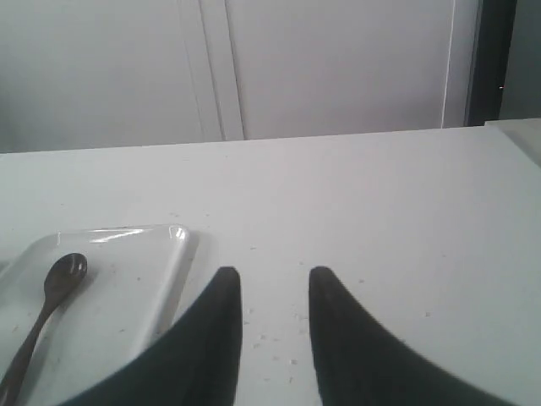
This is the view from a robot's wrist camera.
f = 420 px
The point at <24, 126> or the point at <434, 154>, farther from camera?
The point at <24, 126>
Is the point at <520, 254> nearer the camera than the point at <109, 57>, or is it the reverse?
The point at <520, 254>
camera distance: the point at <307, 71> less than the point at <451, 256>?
No
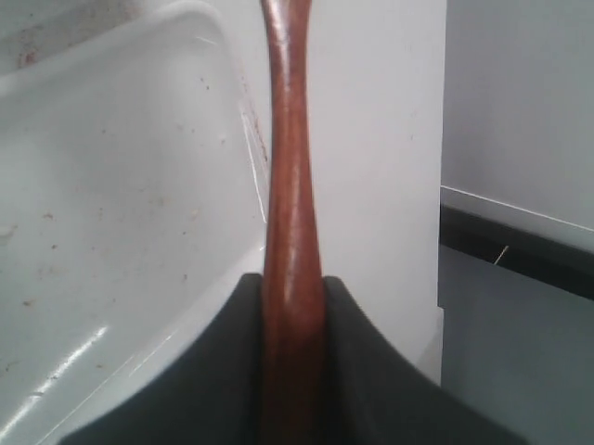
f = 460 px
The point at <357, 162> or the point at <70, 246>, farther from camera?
The point at <357, 162>
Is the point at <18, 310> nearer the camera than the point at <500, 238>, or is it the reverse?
The point at <18, 310>
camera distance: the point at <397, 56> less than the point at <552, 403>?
Yes
